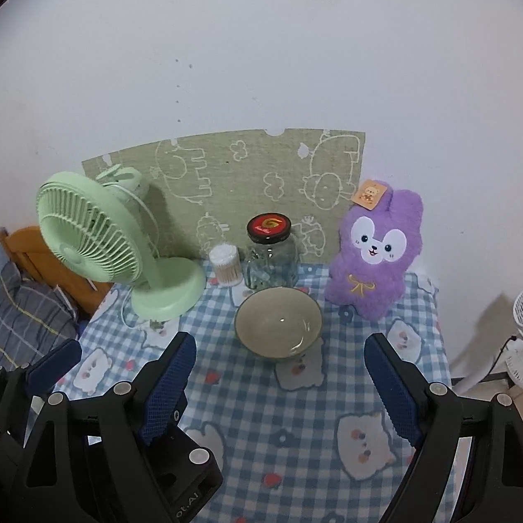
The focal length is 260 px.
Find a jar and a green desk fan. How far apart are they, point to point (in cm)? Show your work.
Jar: at (271, 263), depth ≈ 41.8 cm
Green desk fan: at (91, 226), depth ≈ 24.8 cm
Offset in the image plane ≈ 22.1 cm
Depth offset = 41.8 - 24.8 = 17.0 cm
Distance = sqrt(offset in the image plane^2 + depth offset^2) = sqrt(22.1^2 + 17.0^2) = 27.9 cm
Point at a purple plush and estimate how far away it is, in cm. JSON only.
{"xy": [381, 241], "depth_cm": 36.1}
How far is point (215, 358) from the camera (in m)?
0.389
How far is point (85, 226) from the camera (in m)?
0.245
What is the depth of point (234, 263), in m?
0.472
